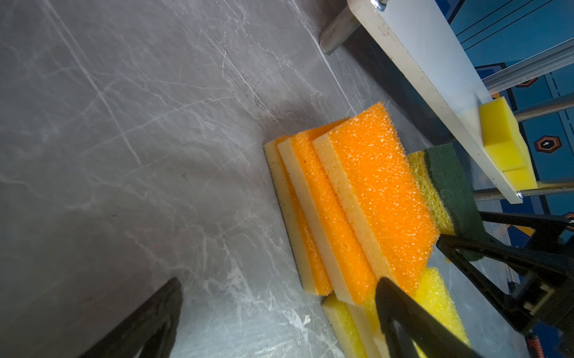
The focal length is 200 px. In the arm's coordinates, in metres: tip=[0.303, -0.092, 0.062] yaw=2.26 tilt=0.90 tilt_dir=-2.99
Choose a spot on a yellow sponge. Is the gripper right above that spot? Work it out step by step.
Yellow sponge: at (505, 146)
Spot straight below the gripper: (236, 275)
Offset right in the image ≈ 0.369 m
Offset up in the image ≈ 0.140 m
Image right, in the arm's axes = (cos(yaw), sin(yaw)) = (cos(2.26), sin(2.26)) = (-0.636, 0.772)
Image up, in the arm's axes = (-sin(yaw), cos(yaw)) = (-0.772, -0.636)
Move = offset right * image right + offset up * image up = 0.369 * (-0.636, 0.772) + 0.140 * (-0.772, -0.636) = (-0.343, 0.196) m
Target = tip + move = (0.303, -0.092) + (-0.343, 0.196) = (-0.040, 0.104) m
Length of the move = sqrt((-0.343)^2 + 0.196^2) = 0.395 m
Lined up (within 0.02 m)? 0.395 >= 0.02, so no
